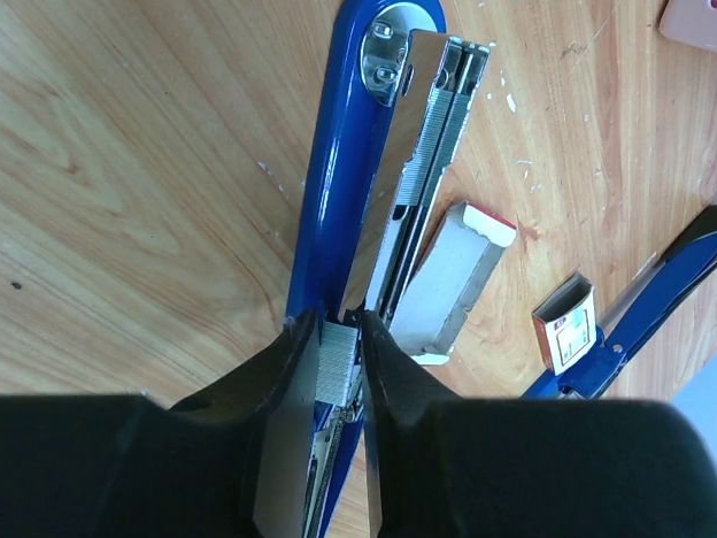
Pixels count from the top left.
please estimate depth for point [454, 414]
3.3 centimetres.
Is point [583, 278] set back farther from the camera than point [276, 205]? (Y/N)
Y.
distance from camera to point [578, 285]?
26.9 centimetres.
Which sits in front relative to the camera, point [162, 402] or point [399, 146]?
Point [399, 146].
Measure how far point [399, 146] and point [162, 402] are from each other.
11.9 centimetres.
